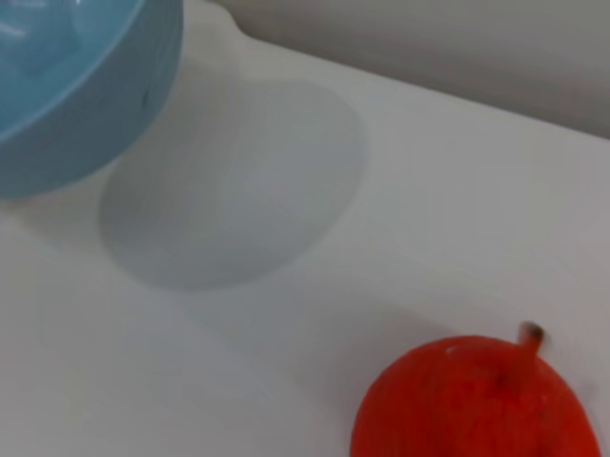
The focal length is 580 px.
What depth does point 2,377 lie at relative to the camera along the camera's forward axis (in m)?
0.273

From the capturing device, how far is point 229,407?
246 millimetres

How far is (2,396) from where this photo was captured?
0.876 ft

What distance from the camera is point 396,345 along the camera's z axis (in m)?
0.247
